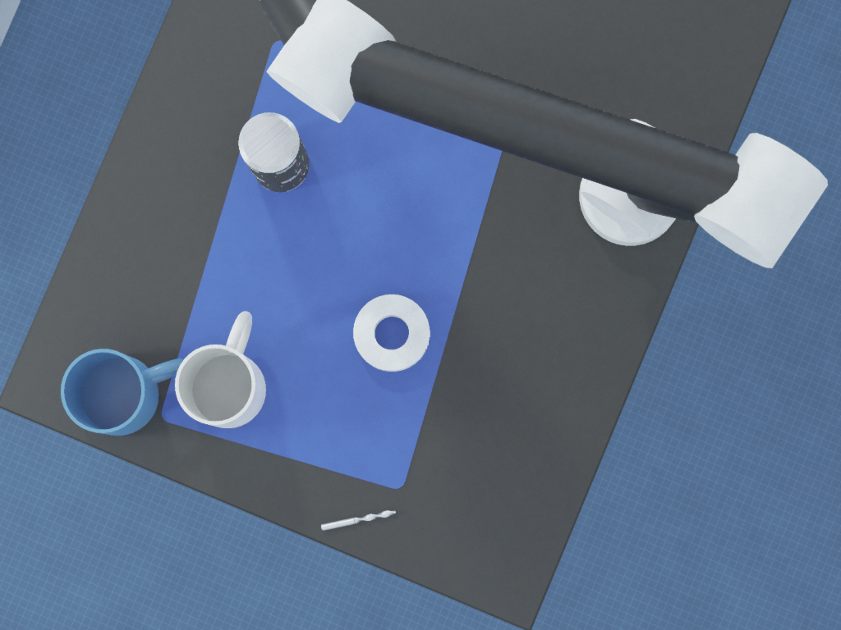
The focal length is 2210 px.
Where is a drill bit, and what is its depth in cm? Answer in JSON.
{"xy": [355, 520], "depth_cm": 201.9}
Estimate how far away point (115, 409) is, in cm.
203.0
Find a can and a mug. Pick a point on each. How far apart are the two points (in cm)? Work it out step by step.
Can: at (273, 152), depth ≈ 191.5 cm
Mug: at (222, 381), depth ≈ 203.1 cm
Offset across the image ≈ 20.9 cm
Depth offset = 203.1 - 191.5 = 11.6 cm
Total distance = √(offset across the image² + depth offset²) = √(20.9² + 11.6²) = 23.9 cm
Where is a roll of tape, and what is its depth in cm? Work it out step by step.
Position in the image: (384, 311)
Edges: (364, 305), (418, 359)
Apparent size = √((418 - 364)² + (359 - 305)²) = 76 px
True size ≈ 7.0 cm
Distance from the camera = focal length × true size / apparent size = 2210 × 7.0 / 76 = 203.6 cm
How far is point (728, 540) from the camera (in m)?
2.711
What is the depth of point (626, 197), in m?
1.892
